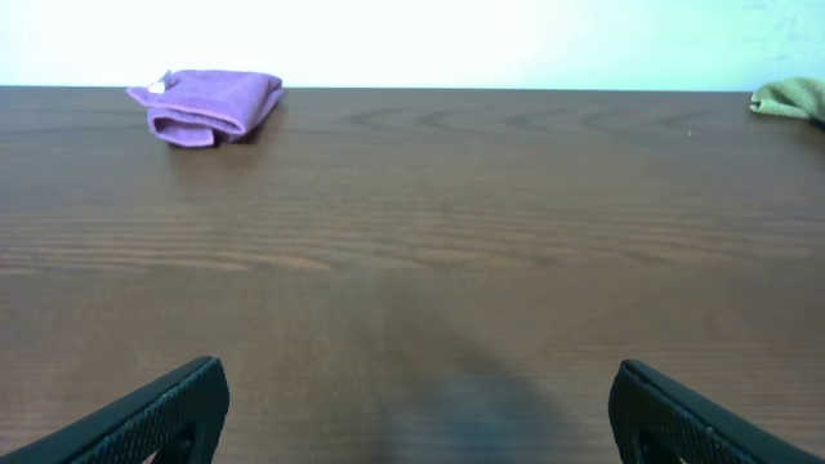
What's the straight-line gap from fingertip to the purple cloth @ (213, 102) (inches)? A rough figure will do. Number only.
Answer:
17
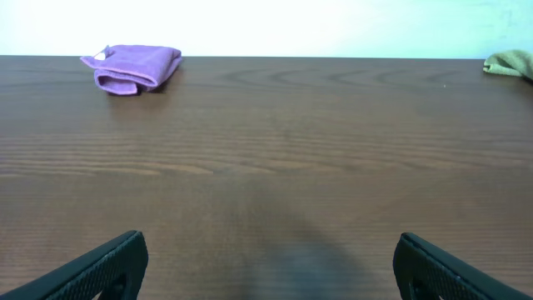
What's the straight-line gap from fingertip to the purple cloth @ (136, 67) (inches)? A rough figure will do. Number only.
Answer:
17
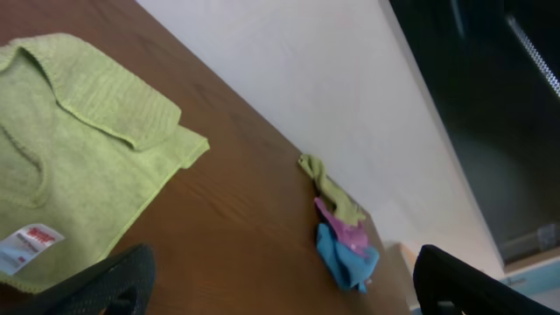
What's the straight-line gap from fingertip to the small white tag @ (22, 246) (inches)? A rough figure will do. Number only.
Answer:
8
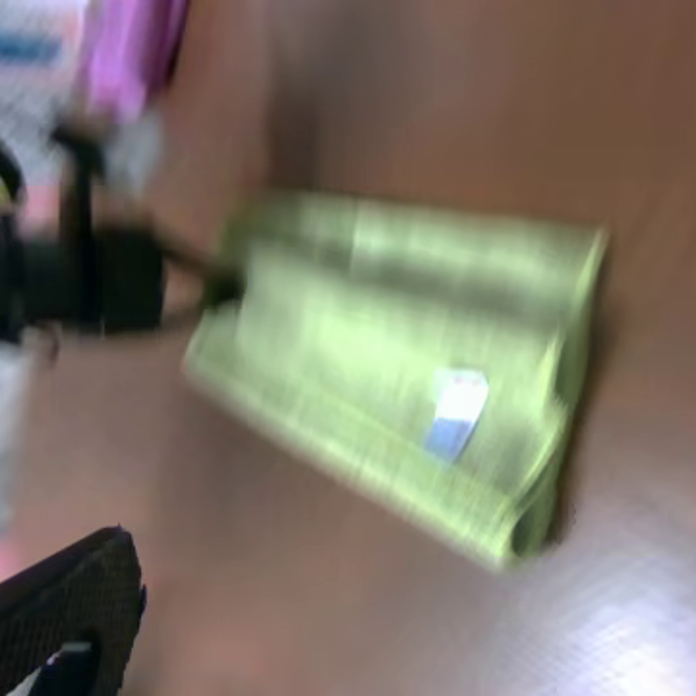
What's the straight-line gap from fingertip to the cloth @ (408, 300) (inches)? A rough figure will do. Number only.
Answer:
8
